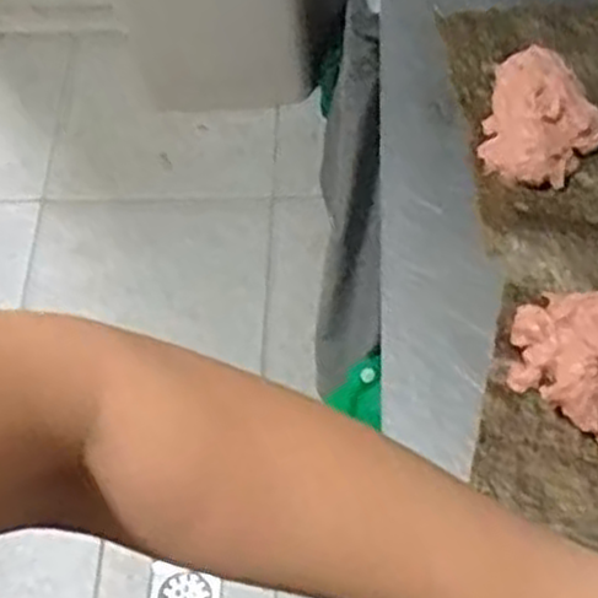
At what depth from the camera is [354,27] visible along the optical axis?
2.606 feet

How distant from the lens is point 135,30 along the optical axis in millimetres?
1831

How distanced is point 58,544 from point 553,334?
3.910 ft

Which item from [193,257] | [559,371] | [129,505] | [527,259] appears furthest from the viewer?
[193,257]

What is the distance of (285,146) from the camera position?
5.569 ft

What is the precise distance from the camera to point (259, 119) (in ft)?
5.59

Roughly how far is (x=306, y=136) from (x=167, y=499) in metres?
1.45

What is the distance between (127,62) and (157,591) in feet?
3.34

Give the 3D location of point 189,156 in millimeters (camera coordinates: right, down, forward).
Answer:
(-201, -262, 1760)

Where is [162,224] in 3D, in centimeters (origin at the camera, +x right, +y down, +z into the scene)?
(-21.7, -11.9, 152.2)

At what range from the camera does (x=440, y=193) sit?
23.21 inches

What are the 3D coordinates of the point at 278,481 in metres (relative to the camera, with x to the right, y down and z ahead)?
(-0.006, 0.056, 0.290)

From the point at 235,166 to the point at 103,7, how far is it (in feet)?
1.32

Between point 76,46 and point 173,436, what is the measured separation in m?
1.70

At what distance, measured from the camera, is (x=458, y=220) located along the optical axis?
0.58m

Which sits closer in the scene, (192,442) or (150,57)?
(192,442)

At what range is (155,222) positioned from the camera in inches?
59.87

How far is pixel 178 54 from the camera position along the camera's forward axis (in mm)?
1835

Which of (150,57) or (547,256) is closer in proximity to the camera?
(547,256)

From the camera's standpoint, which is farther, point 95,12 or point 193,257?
point 95,12

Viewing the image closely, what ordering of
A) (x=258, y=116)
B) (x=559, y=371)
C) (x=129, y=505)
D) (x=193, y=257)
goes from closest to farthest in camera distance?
(x=129, y=505) → (x=559, y=371) → (x=193, y=257) → (x=258, y=116)

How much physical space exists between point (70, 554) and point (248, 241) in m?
0.58

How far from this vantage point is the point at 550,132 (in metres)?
0.58
